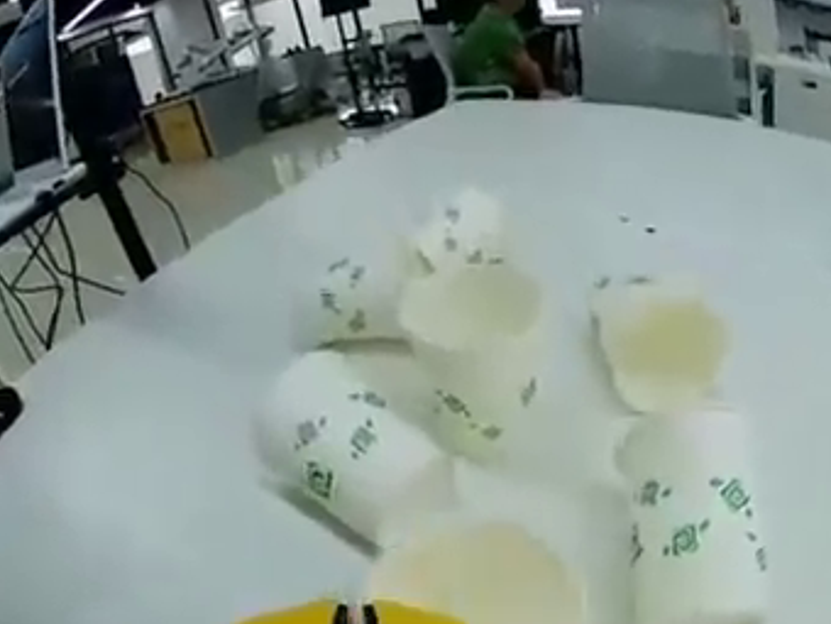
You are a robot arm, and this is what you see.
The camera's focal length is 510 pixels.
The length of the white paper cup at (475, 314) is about 3.9 inches.
